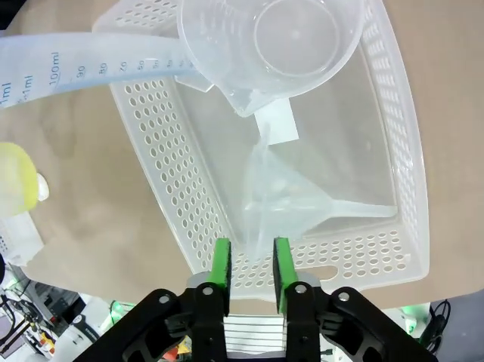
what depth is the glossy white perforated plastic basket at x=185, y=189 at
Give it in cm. 26.2 cm
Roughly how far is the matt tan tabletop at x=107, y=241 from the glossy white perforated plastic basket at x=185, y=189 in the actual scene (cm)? 24.4 cm
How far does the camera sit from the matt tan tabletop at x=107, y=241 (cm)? 41.0 cm
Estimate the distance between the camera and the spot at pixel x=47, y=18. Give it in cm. 28.1 cm
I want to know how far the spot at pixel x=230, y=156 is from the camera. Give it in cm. 28.2 cm
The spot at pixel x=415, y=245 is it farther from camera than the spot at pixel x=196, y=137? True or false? false
